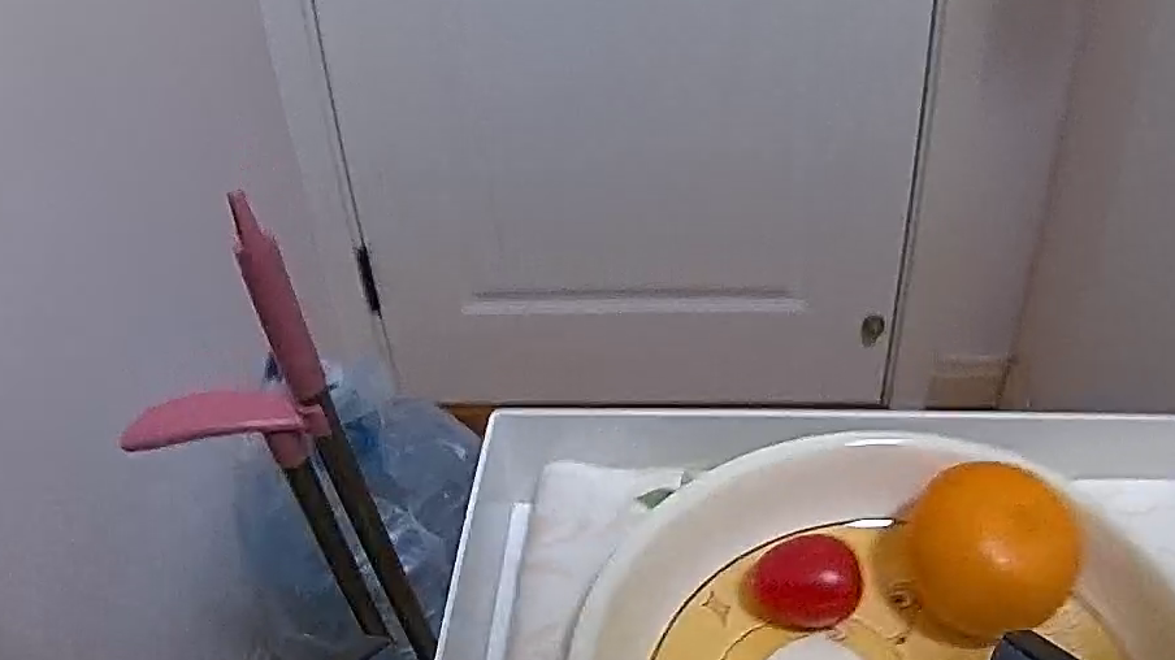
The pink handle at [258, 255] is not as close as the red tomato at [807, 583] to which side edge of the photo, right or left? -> right
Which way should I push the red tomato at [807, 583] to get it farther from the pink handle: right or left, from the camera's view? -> right
